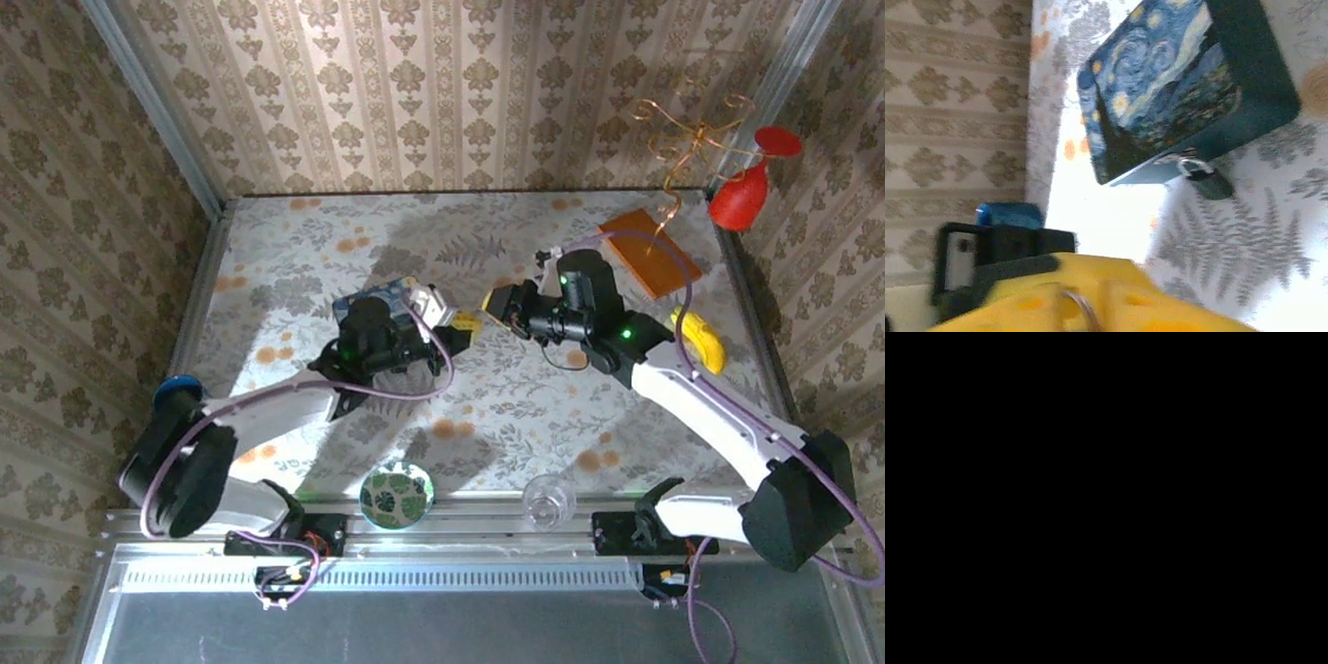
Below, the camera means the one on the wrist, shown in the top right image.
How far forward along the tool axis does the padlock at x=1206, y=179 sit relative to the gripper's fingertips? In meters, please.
0.217 meters along the approach axis.
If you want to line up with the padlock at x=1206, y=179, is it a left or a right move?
right
